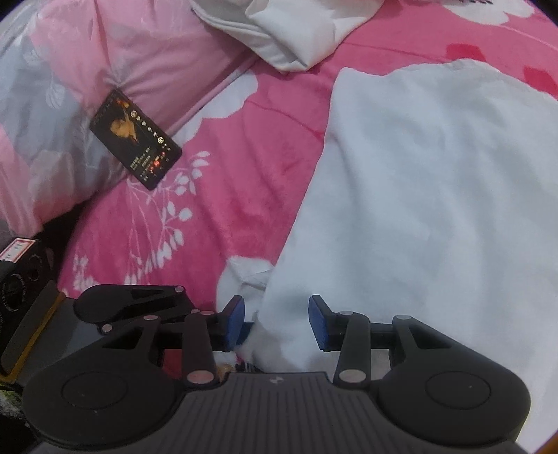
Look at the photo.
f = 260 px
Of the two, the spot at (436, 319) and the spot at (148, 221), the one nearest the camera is the spot at (436, 319).
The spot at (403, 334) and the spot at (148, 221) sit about 32 centimetres from each other.
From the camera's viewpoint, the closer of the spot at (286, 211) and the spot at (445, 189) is the spot at (445, 189).
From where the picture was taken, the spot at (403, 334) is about 7 centimetres away.
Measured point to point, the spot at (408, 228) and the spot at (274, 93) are 21 centimetres apart.
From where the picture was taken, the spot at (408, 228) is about 15 centimetres away.
